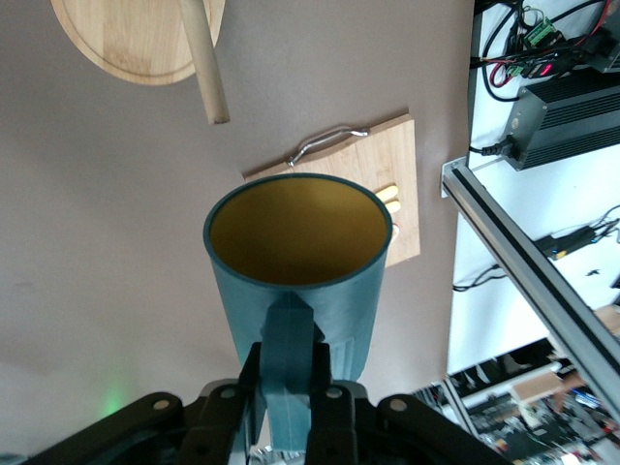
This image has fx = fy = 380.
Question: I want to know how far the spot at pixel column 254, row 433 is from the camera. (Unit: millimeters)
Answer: About 128 mm from the camera.

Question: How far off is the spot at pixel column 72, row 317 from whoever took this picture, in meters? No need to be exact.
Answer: 0.62 m.

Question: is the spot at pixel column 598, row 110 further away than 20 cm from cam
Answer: yes

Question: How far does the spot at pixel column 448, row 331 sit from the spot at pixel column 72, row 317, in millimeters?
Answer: Straight line: 1005 mm.

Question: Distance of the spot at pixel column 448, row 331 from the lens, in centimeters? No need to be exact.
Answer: I'd say 117 cm.

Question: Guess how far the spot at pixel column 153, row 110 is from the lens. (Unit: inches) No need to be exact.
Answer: Somewhere near 16 in.

